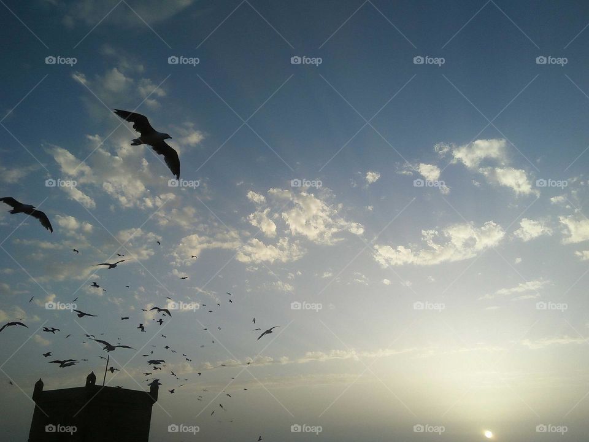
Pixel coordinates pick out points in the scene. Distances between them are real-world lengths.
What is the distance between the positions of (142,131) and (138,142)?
0.59 m

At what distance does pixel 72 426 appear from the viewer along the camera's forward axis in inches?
1193

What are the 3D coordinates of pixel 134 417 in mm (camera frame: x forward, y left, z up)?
(34344, 16513, -20253)

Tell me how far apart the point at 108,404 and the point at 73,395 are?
3427mm

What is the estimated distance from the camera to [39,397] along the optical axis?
3456 cm

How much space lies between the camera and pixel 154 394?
38000 millimetres

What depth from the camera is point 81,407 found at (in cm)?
3080

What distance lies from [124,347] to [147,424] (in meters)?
22.3

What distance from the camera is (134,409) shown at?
113ft

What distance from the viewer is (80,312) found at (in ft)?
59.5

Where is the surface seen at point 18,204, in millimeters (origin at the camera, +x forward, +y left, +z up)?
(14586, 12128, 713)

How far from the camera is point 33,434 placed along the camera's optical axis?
1293 inches

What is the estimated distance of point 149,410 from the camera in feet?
120

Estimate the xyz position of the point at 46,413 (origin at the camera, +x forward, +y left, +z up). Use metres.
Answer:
(32.91, 24.51, -19.04)

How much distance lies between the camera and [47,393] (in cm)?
3397
